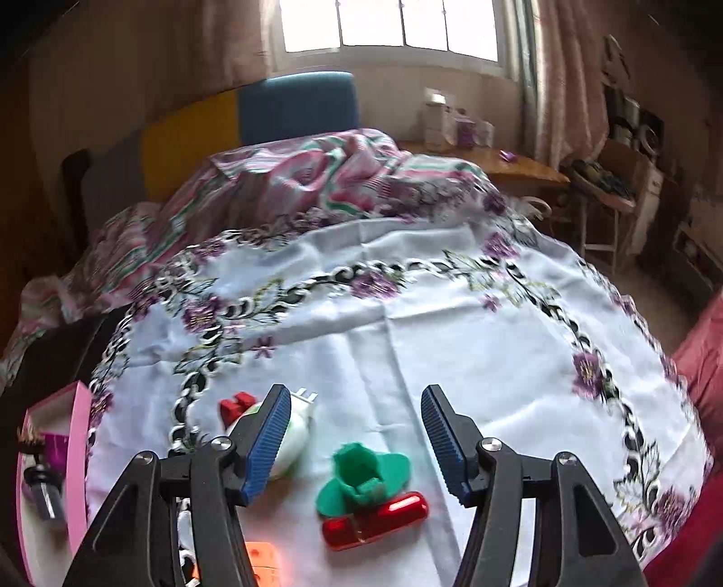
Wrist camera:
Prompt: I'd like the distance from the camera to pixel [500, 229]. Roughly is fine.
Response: 16 inches

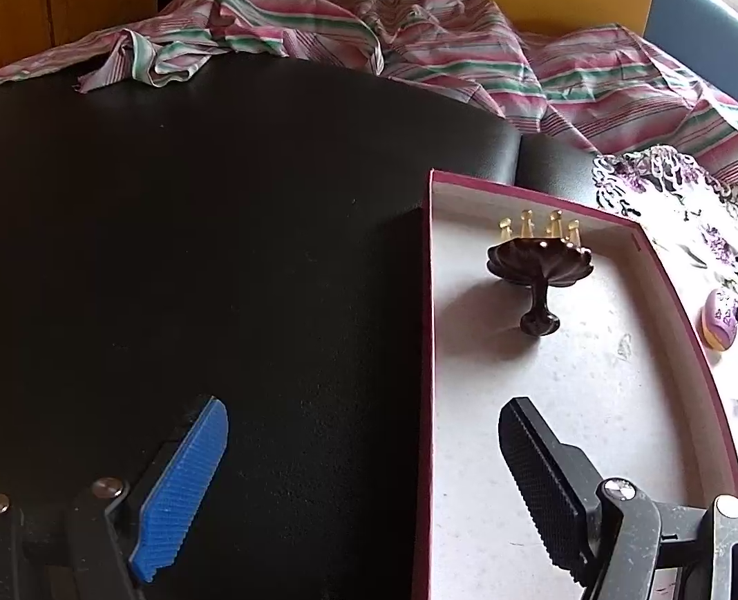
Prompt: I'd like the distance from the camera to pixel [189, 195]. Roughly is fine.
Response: 12 inches

